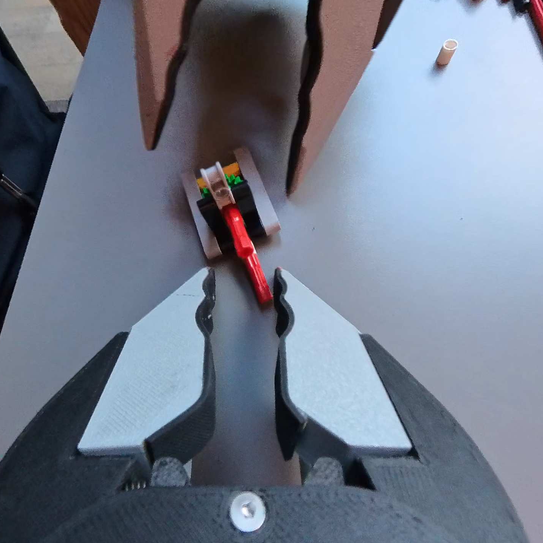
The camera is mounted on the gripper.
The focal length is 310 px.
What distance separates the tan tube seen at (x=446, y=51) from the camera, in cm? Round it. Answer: approx. 18 cm
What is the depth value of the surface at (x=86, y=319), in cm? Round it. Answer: approx. 16 cm
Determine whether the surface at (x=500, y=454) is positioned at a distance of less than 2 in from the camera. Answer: no
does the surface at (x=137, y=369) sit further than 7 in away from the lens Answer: no
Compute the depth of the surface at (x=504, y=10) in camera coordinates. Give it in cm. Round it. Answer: approx. 20 cm
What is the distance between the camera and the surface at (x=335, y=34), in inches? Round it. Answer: approx. 5 in
